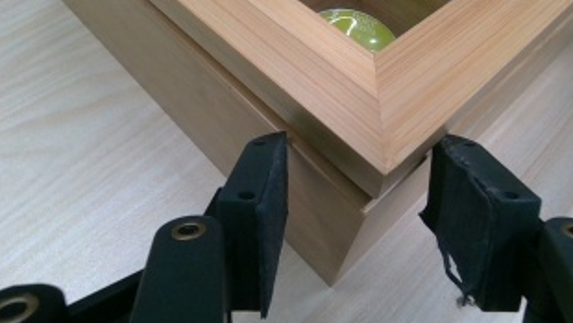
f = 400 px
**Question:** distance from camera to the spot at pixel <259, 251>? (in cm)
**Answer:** The distance from the camera to the spot at pixel <259, 251> comes out to 7.4 centimetres.

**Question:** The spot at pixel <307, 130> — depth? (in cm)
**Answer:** The camera sees the spot at pixel <307, 130> at a depth of 8.9 centimetres.

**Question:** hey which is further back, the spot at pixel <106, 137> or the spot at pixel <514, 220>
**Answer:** Of the spot at pixel <106, 137> and the spot at pixel <514, 220>, the more distant from the viewpoint is the spot at pixel <106, 137>.

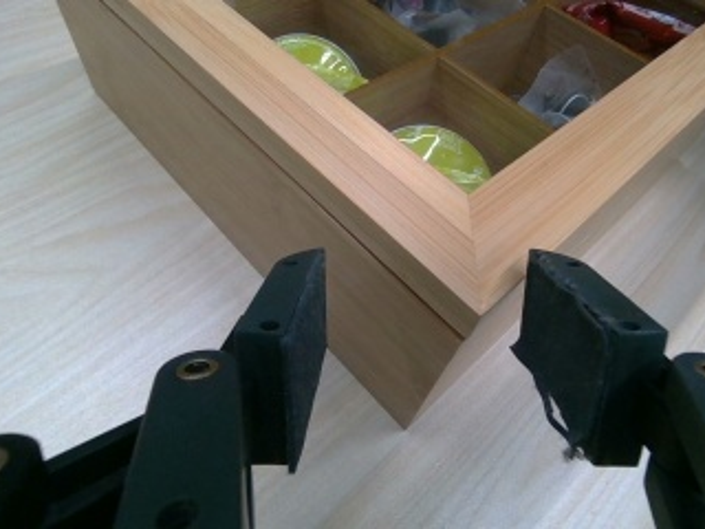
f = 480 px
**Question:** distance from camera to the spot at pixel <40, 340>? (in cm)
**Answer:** The distance from the camera to the spot at pixel <40, 340> comes out to 17.8 centimetres.

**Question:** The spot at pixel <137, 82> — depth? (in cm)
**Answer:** The camera sees the spot at pixel <137, 82> at a depth of 18.8 centimetres.

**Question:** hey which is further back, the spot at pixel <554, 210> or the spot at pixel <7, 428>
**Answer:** Of the spot at pixel <554, 210> and the spot at pixel <7, 428>, the more distant from the viewpoint is the spot at pixel <7, 428>.

